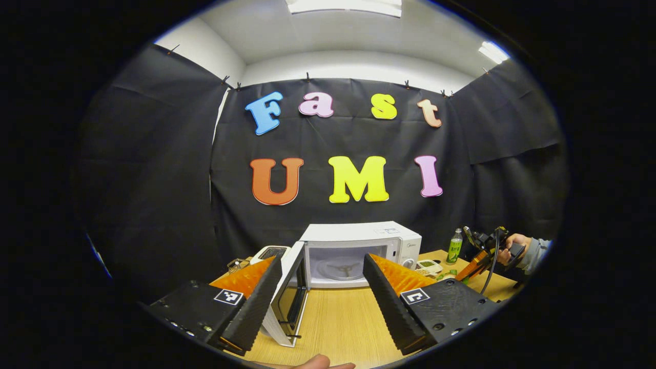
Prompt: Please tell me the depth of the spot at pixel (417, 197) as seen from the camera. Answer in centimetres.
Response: Around 85 cm.

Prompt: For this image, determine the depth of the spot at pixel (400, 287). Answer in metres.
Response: It's 0.08 m away.

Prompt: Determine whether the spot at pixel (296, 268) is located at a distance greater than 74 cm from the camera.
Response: no

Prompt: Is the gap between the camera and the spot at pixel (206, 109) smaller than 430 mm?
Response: no

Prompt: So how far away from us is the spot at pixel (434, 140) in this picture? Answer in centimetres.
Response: Roughly 88 cm from the viewpoint.

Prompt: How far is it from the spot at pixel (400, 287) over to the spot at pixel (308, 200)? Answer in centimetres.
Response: Somewhere around 81 cm.

